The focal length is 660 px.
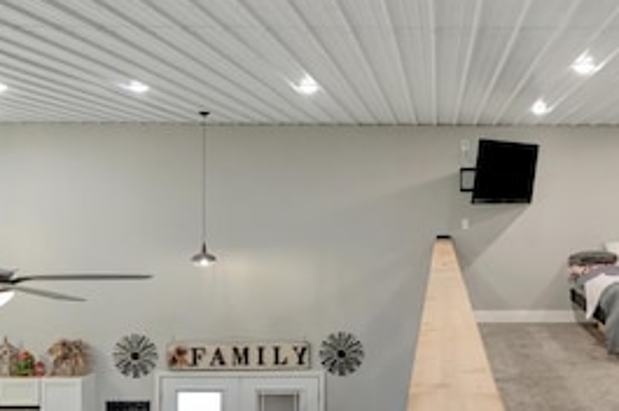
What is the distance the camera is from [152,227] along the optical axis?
7.21m

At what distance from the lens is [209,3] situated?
2.88 metres

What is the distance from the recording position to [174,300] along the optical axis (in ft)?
23.3

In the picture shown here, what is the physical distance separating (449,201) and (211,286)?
2.57 metres

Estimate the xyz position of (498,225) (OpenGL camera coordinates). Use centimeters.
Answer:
(196, -20, -653)

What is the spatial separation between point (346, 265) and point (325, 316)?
562 mm

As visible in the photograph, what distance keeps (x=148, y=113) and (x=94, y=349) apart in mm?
2509

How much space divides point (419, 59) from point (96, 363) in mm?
4969

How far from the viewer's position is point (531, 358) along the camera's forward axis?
4.81 meters

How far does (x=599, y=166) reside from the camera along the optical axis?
20.8 ft

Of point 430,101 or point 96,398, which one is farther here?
point 96,398

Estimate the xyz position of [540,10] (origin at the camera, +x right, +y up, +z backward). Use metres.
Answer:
(0.98, 0.83, -2.67)

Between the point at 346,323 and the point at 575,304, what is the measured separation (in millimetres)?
2316

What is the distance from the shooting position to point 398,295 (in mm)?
6672

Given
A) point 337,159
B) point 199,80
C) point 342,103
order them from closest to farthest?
point 199,80, point 342,103, point 337,159

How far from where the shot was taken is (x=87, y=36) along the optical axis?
3.52 metres

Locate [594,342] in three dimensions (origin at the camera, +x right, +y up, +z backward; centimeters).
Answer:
(246, -118, -527)

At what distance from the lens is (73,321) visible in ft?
23.7

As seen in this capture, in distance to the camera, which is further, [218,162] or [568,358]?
[218,162]

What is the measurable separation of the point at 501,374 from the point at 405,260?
7.90 ft

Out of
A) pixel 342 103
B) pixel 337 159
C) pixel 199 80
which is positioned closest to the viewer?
pixel 199 80

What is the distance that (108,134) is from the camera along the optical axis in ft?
23.9

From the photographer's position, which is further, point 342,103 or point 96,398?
point 96,398
